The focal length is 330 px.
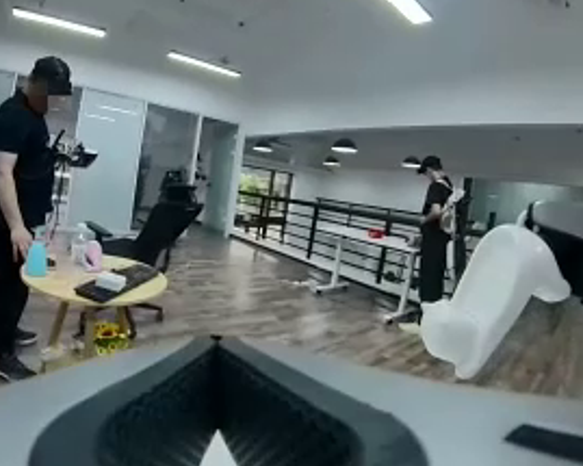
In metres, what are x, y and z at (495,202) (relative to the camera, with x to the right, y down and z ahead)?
(2.973, -0.355, 4.596)

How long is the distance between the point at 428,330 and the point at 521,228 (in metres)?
0.131

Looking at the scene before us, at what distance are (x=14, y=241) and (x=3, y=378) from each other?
2.573 feet

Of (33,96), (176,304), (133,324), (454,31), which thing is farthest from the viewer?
(454,31)

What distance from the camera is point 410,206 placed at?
5.209 meters

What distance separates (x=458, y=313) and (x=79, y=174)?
5426mm

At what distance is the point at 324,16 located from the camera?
412.3cm

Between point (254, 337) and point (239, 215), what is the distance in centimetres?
366.1

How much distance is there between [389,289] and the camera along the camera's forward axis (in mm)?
4189

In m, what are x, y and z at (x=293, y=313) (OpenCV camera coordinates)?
(0.031, 0.770, 3.198)

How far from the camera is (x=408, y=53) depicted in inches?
162.86

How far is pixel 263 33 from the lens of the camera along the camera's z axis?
15.752ft

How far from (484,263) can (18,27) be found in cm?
591.6

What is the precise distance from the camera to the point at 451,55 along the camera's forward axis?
3.496 meters

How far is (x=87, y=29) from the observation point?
9.914 ft

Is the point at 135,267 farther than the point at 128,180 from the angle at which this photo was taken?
No

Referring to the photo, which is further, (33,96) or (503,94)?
(503,94)

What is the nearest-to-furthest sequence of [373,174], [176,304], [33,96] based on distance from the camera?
[33,96], [176,304], [373,174]

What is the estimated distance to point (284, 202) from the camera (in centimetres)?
569.2

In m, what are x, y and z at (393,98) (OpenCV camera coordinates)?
(1.362, -1.677, 4.020)

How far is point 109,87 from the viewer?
14.377 ft

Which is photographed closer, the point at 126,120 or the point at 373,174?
the point at 126,120

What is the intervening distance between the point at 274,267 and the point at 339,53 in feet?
11.084
